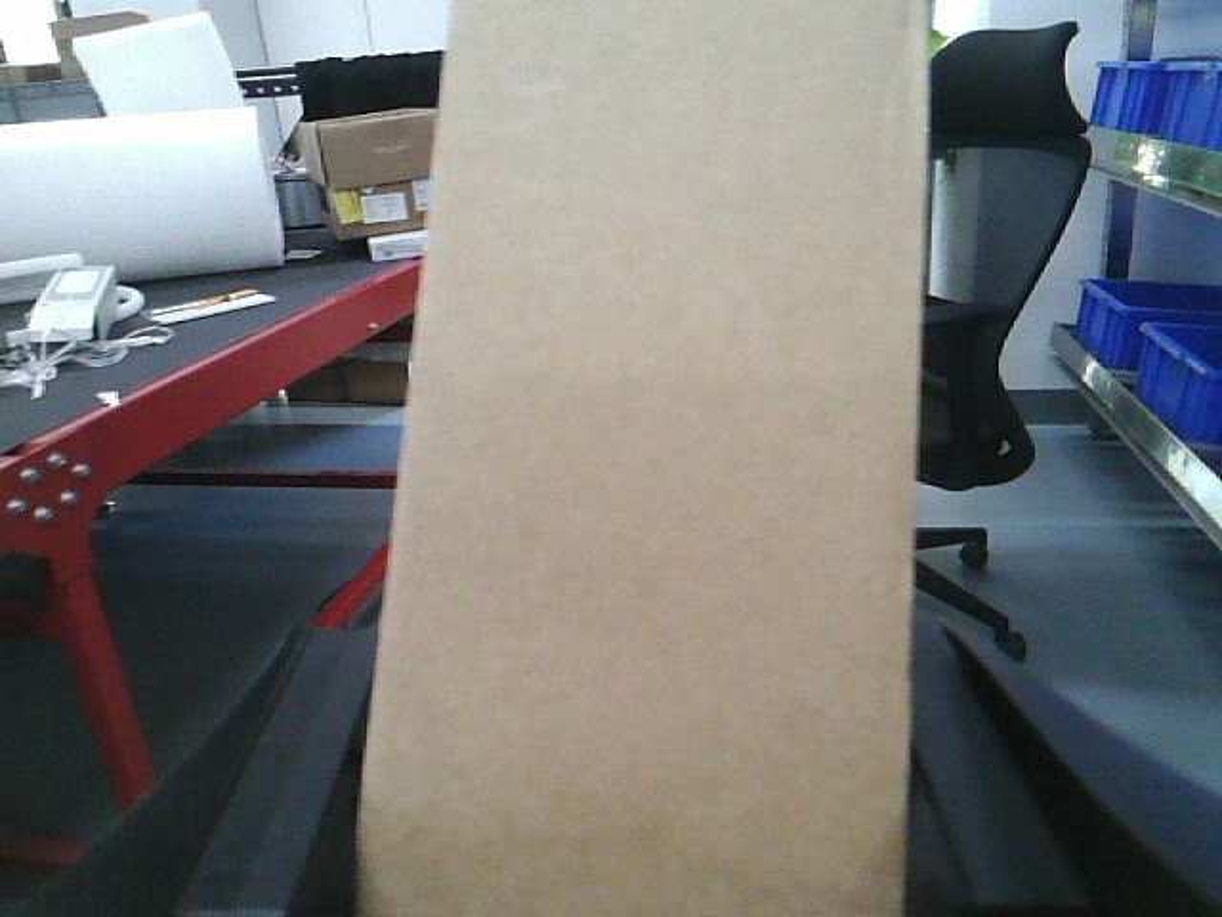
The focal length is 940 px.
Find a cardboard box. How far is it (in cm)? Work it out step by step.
Pixel: (650, 461)
Endpoints: (404, 450), (913, 467)
Span in pixels = sqrt((913 - 404)**2 + (467 - 450)**2) = 509 px
Actual span ~ 4.6 cm
Depth = focal length * actual span / span in pixels = 940 * 4.6 / 509 = 8.5 cm
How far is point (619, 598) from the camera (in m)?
0.083
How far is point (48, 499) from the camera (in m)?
1.124
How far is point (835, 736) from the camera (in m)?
0.081
